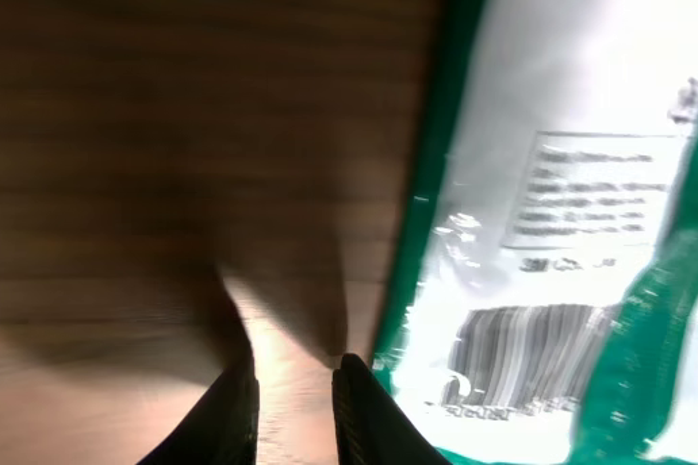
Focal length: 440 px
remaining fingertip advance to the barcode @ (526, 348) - 0.3 in
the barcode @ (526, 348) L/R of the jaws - Right
